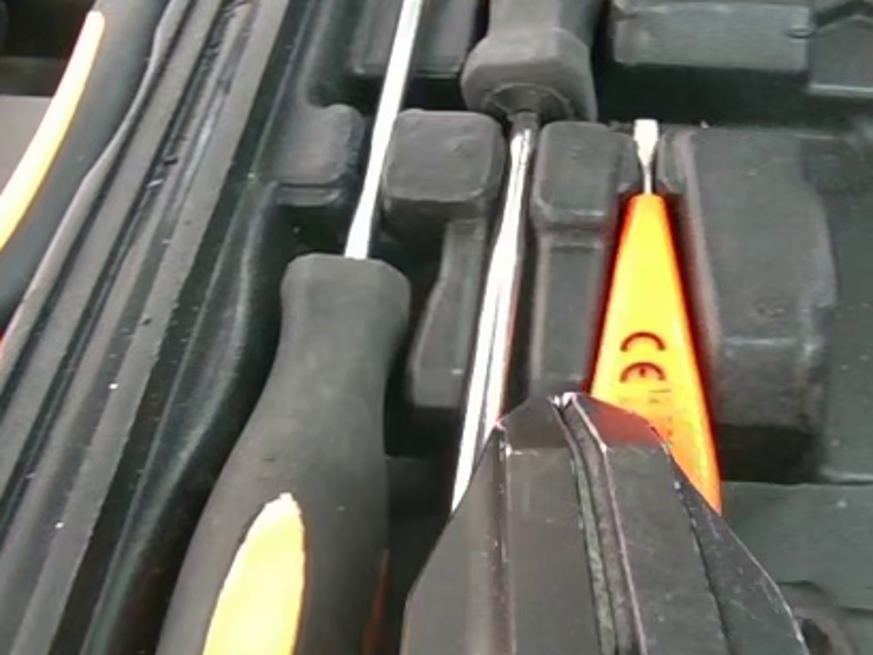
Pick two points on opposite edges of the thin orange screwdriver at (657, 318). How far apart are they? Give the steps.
True span ≈ 1.2 cm
Opposite edges: (600, 329), (688, 313)
Span in the image = √((688 - 600)² + (329 - 313)²) = 89 px
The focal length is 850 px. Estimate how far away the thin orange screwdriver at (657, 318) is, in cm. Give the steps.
Depth = focal length · true span / span in the image = 850 · 1.2 / 89 = 11.5 cm
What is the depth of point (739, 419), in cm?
11.0
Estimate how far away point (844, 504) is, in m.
0.115
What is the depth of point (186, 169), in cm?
12.1
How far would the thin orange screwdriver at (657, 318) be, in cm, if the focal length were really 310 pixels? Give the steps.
Depth = focal length · true span / span in the image = 310 · 1.2 / 89 = 4.2 cm
